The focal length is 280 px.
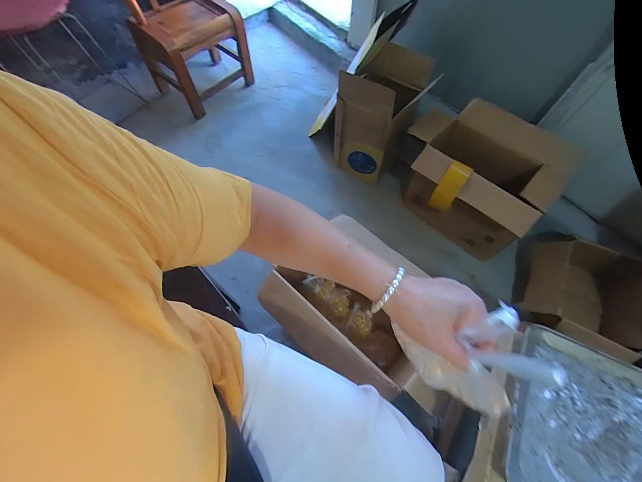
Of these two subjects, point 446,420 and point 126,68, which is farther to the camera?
point 126,68

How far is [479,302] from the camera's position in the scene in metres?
0.25

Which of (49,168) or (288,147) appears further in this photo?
(288,147)

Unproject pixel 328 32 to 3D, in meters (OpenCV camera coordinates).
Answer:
(0.039, -1.128, 1.492)

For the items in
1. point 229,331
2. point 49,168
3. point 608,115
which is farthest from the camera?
point 608,115

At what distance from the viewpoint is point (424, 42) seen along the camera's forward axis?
1.03 m

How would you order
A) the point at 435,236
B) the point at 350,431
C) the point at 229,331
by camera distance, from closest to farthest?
the point at 350,431 < the point at 229,331 < the point at 435,236

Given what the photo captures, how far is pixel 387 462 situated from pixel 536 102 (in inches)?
57.31

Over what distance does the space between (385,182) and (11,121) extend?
3.675 ft

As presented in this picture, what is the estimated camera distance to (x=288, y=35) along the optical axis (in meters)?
1.73

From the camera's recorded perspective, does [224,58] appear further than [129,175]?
Yes

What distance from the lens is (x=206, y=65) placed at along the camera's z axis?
1685 millimetres

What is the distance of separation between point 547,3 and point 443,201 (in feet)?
2.85

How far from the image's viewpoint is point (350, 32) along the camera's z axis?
1257mm

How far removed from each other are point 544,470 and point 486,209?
2.009 ft

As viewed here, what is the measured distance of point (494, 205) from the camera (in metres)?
0.78

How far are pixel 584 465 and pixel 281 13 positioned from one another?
2307 millimetres

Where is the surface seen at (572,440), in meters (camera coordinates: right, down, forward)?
(0.340, 0.269, 0.372)

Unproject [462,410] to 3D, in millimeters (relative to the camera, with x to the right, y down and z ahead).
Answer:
(381, 457, 742)

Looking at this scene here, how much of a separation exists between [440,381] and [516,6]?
4.365ft

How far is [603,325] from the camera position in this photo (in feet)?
2.78

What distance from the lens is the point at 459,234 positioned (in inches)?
39.56

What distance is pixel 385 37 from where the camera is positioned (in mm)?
893
